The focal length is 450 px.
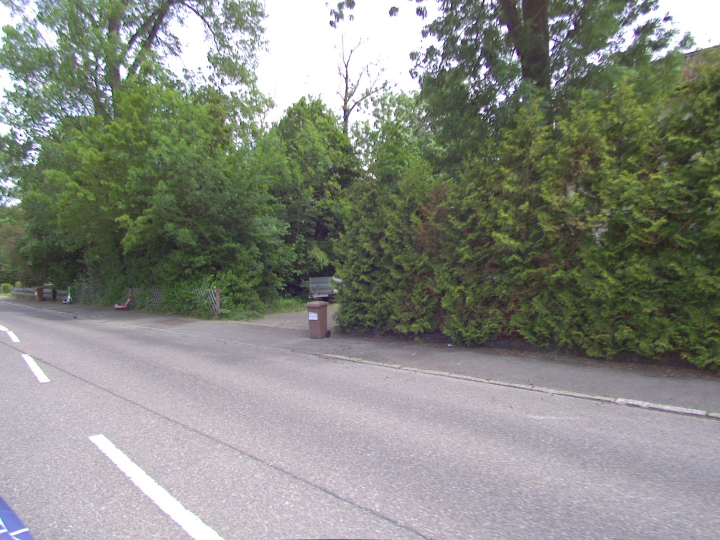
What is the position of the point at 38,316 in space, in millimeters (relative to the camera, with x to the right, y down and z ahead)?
(-13891, 1959, 18774)

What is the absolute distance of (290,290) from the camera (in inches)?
992

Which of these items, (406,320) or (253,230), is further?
(253,230)

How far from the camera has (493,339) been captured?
9205 millimetres

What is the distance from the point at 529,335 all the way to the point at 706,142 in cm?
408

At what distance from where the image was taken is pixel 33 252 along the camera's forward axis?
2597 centimetres

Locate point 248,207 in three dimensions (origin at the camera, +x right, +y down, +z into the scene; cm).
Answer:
(-452, -247, 1798)

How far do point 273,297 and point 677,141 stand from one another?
694 inches

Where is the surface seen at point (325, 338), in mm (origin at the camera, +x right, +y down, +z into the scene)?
(-891, 1698, 11405)

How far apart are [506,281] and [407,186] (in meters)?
3.21

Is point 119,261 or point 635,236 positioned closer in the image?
point 635,236

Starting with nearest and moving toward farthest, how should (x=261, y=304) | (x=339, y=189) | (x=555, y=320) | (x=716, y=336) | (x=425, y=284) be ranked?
1. (x=716, y=336)
2. (x=555, y=320)
3. (x=425, y=284)
4. (x=261, y=304)
5. (x=339, y=189)

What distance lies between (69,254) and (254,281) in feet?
53.3

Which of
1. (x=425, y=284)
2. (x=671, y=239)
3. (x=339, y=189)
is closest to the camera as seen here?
(x=671, y=239)

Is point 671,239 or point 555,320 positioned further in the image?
point 555,320

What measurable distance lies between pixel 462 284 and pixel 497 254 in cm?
104

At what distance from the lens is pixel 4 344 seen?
386 inches

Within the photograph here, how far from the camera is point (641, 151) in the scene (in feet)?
25.7

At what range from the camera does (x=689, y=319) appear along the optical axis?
7.31 metres

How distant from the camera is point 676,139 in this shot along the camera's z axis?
296 inches

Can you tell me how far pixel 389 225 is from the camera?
35.5 feet

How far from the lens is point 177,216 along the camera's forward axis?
17356 millimetres

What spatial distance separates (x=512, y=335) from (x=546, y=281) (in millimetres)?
1221
